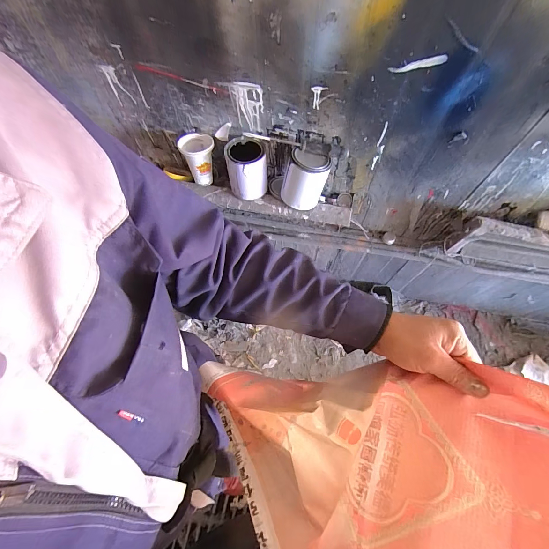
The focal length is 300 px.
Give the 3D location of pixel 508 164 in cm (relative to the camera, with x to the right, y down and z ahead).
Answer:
(55.0, -25.8, 69.3)

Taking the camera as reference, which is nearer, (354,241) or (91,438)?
(91,438)

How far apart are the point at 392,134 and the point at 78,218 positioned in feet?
2.277

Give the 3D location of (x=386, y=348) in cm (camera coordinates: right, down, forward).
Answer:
(13.6, 9.0, 35.8)

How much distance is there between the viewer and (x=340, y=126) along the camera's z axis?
70.0cm

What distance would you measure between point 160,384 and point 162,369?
14 mm

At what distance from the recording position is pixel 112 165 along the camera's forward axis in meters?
0.225

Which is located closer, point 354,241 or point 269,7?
point 269,7

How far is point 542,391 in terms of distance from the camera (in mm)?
278

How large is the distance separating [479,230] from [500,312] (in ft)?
3.033

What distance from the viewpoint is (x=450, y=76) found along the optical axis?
0.551 metres

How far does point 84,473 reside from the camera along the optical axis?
17.9cm

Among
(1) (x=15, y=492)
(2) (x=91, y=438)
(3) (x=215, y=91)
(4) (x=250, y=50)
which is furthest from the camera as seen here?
(3) (x=215, y=91)

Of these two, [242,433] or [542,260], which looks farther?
[542,260]

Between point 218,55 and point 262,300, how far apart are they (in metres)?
0.554

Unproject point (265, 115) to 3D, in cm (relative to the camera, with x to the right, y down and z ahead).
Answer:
(-2.1, -38.8, 72.1)

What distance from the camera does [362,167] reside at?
0.799m

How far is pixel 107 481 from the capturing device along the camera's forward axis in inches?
7.57

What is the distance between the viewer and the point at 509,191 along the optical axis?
0.769 meters

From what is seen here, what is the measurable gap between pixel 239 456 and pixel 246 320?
7.12 inches

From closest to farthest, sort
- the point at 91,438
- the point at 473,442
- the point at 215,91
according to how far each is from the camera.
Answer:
the point at 91,438 → the point at 473,442 → the point at 215,91

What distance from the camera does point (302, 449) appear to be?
33.4 centimetres

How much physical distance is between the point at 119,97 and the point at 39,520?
2.939 feet
